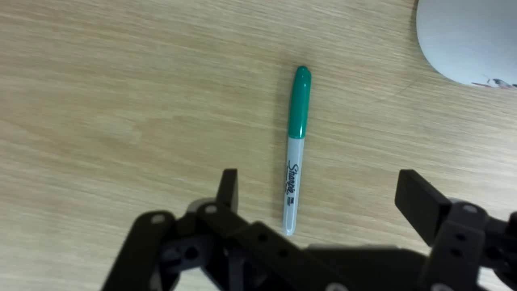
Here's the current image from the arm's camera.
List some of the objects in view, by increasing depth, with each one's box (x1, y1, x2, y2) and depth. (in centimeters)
white round object: [416, 0, 517, 89], 16.3 cm
green sharpie marker: [283, 66, 311, 235], 20.5 cm

